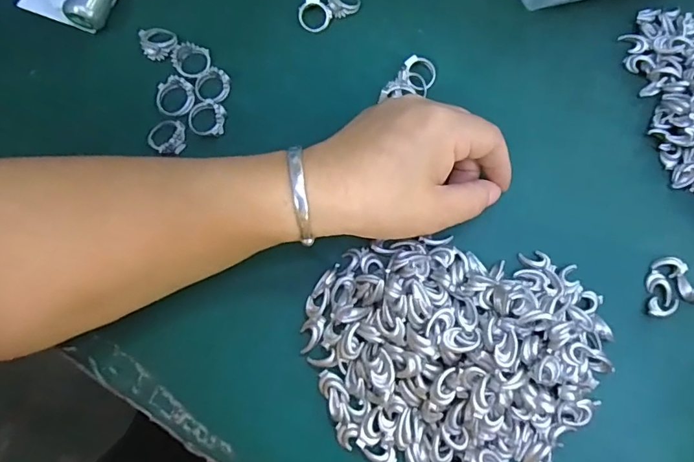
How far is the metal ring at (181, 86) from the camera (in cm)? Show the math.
Edge pixels: (175, 75), (175, 117)
Physical span ≈ 2.6 cm
Span in the image = 117 - 75 = 42 px
Focal length ≈ 470 px
Distance from the camera = focal length * physical span / span in the image = 470 * 2.6 / 42 = 29.1 cm
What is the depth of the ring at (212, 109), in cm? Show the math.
Edge pixels: (187, 117), (225, 117)
Physical span ≈ 2.3 cm
Span in the image = 225 - 187 = 38 px
Distance from the camera = focal length * physical span / span in the image = 470 * 2.3 / 38 = 28.4 cm
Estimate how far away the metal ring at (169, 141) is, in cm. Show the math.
Edge pixels: (147, 137), (185, 137)
Physical span ≈ 2.3 cm
Span in the image = 185 - 147 = 38 px
Distance from the camera = focal length * physical span / span in the image = 470 * 2.3 / 38 = 28.4 cm
